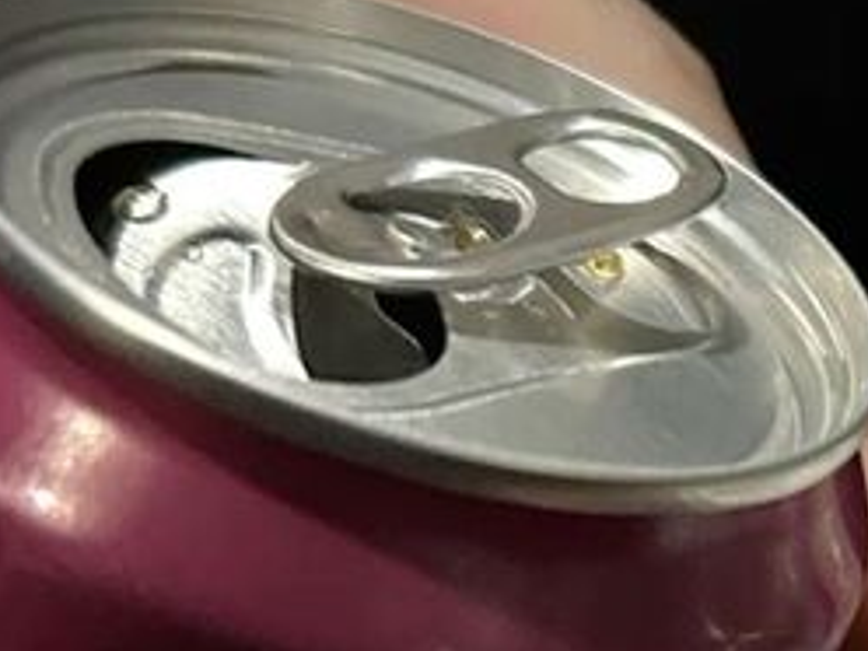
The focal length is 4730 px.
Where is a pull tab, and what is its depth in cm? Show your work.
Pixel: (495, 201)
Edge pixels: (274, 239), (722, 166)
Apparent size = √((722 - 274)² + (239 - 166)²) = 454 px
Actual size ≈ 2.4 cm
Depth = focal length · actual size / apparent size = 4730 · 2.4 / 454 = 25.0 cm
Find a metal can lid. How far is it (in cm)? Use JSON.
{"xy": [397, 236], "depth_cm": 25.2}
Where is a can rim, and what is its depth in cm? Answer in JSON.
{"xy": [323, 404], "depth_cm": 23.3}
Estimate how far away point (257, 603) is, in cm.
23.4
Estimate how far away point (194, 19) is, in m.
0.262
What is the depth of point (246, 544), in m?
0.234
